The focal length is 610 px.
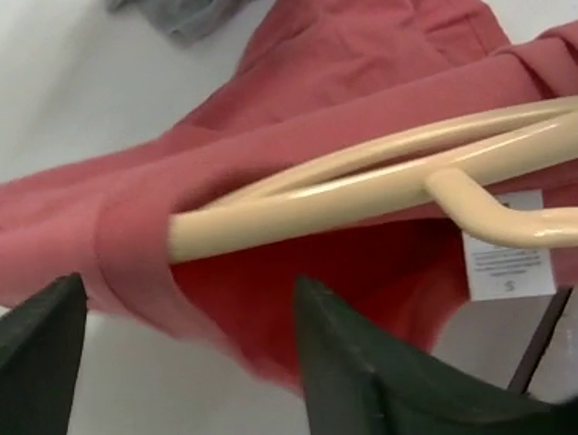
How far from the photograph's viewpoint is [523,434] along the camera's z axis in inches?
1.82

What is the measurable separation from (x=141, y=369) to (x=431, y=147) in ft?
1.29

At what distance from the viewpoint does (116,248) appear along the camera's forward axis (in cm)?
18.0

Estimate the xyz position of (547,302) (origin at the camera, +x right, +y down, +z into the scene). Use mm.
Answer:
(194, 64, 483)

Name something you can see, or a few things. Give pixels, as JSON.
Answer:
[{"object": "hanger", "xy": [411, 160]}, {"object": "white label", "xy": [504, 260]}]

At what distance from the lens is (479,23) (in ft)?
1.73

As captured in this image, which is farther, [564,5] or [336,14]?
[564,5]

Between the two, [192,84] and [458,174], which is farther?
[192,84]

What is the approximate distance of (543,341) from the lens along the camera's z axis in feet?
1.55

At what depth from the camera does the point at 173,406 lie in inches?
19.19

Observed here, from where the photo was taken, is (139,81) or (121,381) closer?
(121,381)

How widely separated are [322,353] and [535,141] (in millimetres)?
89

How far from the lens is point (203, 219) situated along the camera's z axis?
0.575ft

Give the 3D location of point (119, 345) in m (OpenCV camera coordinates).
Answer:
(-0.146, 0.111, 0.509)

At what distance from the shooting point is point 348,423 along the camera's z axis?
9.4 cm

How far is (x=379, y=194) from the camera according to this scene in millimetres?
170

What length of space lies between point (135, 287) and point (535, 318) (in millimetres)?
380

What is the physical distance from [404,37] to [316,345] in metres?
0.43
